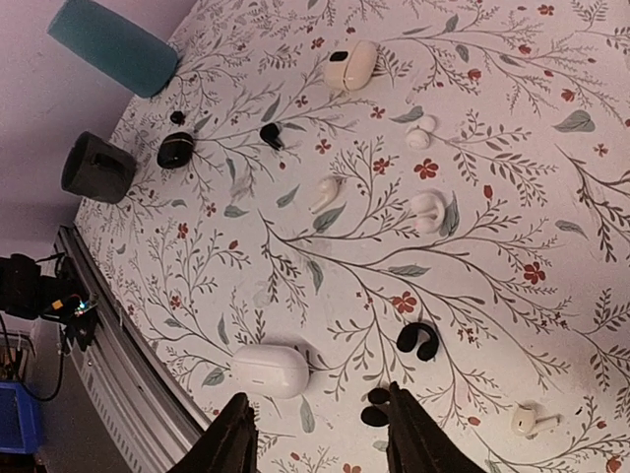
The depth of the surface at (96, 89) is 51.9 centimetres.
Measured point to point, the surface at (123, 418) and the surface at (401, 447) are 41.0 centimetres apart.
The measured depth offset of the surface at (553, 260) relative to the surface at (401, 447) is 10.5 centimetres.
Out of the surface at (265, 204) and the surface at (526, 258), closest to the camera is the surface at (526, 258).
